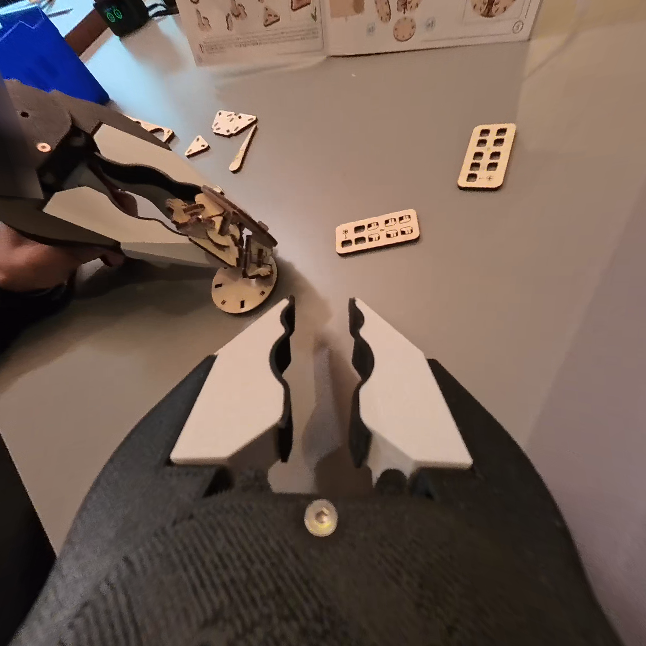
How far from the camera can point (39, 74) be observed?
1.226 ft

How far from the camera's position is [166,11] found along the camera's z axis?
0.520m

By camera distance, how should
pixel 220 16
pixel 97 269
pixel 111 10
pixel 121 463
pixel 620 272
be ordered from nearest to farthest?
pixel 121 463, pixel 620 272, pixel 97 269, pixel 220 16, pixel 111 10

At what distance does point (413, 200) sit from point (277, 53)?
0.264 meters

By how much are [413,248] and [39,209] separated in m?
0.215

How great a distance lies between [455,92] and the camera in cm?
21.5

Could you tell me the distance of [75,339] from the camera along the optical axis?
0.245 metres

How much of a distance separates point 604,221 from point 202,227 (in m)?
0.211

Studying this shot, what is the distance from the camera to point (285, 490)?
0.145m

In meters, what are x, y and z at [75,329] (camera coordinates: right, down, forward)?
(-0.223, 0.006, 0.251)

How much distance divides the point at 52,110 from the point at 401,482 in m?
0.259

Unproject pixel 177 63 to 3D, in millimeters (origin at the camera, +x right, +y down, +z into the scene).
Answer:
(-214, -380, 412)

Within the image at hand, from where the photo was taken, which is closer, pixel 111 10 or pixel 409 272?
pixel 409 272

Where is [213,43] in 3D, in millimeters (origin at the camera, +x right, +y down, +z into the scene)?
(-127, -323, 325)

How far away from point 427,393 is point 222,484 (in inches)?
2.26

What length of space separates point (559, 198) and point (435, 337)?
107mm

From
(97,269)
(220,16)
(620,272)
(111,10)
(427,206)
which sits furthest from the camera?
(111,10)

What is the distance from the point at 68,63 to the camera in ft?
1.276

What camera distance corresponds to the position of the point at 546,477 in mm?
115

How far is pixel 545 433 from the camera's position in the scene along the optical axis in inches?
4.76

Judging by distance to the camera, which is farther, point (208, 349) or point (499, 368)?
point (208, 349)

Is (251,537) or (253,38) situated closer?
(251,537)

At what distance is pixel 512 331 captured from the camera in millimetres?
140
